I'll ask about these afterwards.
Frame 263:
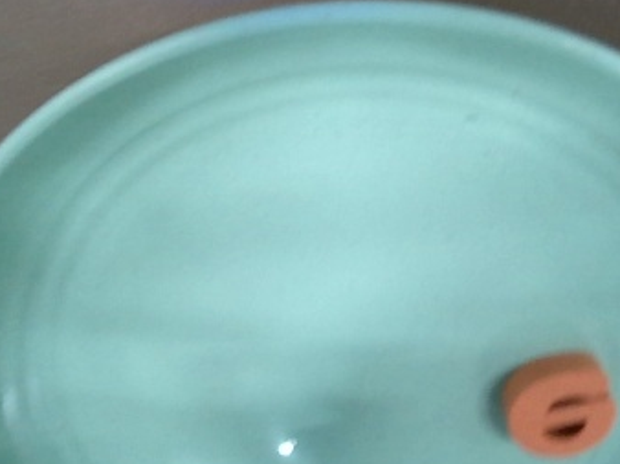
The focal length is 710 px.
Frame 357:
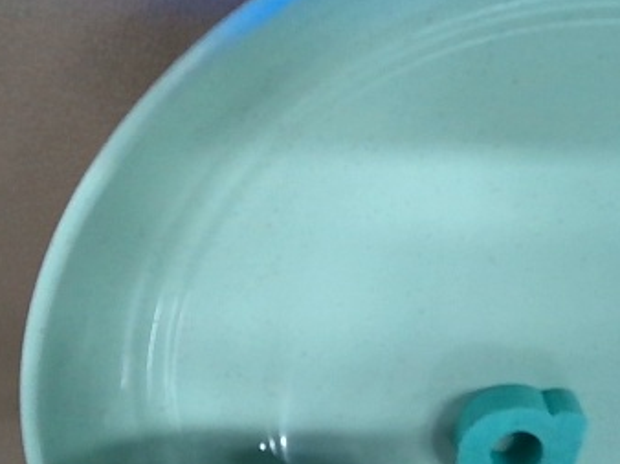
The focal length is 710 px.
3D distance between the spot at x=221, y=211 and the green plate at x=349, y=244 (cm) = 2.4
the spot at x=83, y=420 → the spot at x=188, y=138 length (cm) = 5.9
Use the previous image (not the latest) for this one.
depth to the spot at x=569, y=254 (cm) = 15.0
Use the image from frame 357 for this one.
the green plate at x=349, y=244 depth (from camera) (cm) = 13.0
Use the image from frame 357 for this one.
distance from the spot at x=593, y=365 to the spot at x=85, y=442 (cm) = 10.0
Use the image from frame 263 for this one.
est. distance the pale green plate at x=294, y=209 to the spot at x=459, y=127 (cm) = 3.8
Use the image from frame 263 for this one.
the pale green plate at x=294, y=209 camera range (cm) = 15.2
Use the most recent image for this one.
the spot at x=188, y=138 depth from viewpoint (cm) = 11.0
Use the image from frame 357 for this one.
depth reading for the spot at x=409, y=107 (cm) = 11.9
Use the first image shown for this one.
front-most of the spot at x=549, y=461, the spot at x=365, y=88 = spot at x=365, y=88
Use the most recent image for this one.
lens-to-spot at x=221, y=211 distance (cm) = 12.6
